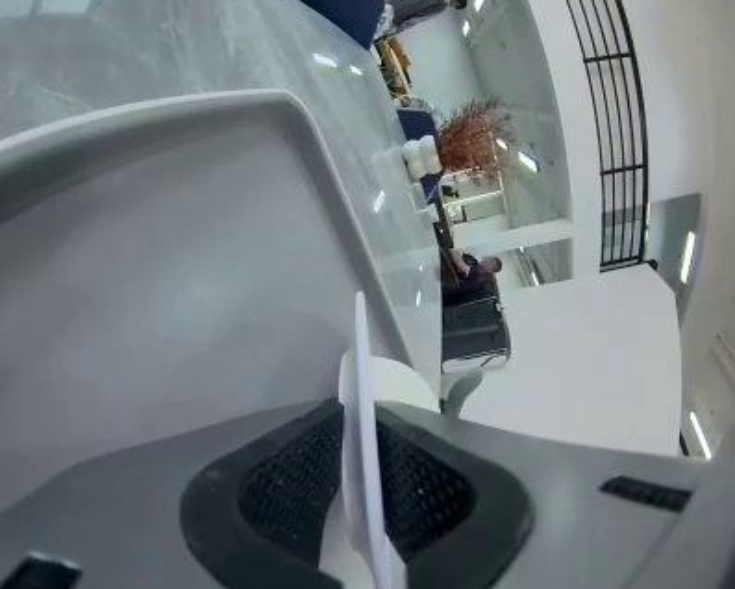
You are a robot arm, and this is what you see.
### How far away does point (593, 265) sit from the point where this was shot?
356.6 centimetres

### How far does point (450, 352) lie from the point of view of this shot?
304.3 centimetres

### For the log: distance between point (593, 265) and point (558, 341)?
161.3 centimetres

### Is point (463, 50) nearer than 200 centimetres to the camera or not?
no

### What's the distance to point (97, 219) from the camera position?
5.7 centimetres

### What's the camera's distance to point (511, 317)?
346.4 centimetres

